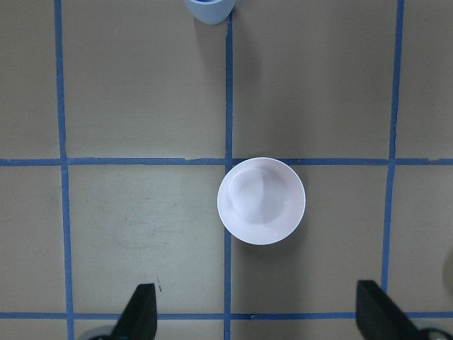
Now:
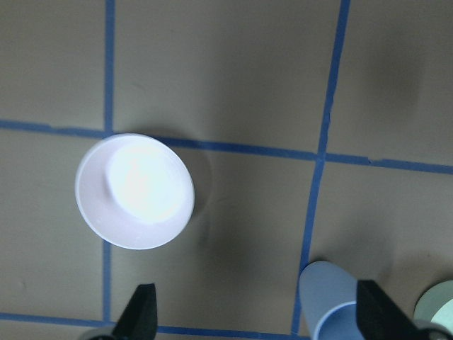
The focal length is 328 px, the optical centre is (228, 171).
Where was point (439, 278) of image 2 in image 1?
out of view
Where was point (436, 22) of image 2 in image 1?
out of view
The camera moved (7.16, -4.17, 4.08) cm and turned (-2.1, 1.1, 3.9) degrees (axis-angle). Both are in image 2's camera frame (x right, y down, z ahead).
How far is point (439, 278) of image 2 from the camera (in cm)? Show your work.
Same point in image 1: out of view, so can't triangulate
Estimated depth ≈ 47.2 cm
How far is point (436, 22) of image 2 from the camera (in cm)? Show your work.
Same point in image 1: out of view, so can't triangulate
Estimated depth ≈ 42.2 cm
